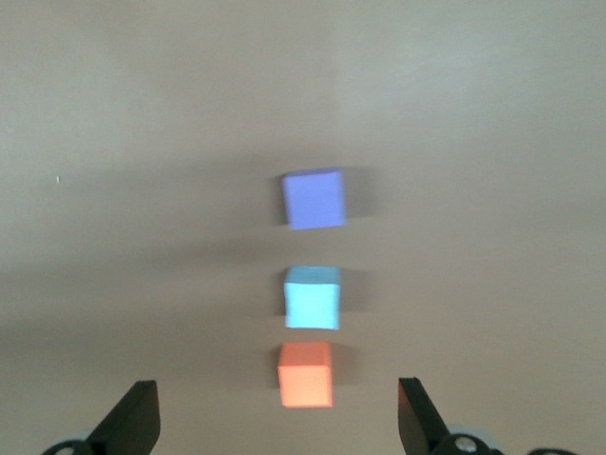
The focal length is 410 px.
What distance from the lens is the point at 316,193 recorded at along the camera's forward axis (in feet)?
1.477

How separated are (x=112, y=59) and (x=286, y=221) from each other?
0.288m

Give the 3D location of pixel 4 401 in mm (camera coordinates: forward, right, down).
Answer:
(646, -480, 280)

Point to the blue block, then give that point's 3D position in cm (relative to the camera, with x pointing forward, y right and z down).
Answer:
[314,298], at (49.9, 1.4, 8.8)

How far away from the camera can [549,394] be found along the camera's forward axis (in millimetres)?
562

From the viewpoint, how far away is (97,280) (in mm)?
575

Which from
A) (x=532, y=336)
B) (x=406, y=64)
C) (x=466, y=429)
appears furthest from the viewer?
(x=466, y=429)

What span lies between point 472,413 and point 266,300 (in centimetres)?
34.3

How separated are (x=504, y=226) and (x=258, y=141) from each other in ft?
1.066

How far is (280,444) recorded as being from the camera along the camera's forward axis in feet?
2.047

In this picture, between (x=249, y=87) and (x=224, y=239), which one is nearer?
(x=249, y=87)

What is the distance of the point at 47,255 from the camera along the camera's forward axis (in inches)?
22.45

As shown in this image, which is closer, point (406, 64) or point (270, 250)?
point (406, 64)

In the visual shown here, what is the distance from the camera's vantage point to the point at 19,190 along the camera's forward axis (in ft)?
1.797

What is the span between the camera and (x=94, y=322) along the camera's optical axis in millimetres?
594

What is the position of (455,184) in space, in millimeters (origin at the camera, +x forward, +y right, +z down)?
(498, 186, -52)

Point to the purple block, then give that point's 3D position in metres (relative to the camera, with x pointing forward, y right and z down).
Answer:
(314, 199), at (0.452, 0.012, -0.030)

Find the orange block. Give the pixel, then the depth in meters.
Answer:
[305,375], 0.520 meters

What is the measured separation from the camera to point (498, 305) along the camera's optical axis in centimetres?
53.4

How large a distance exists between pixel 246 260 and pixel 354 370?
0.221 m
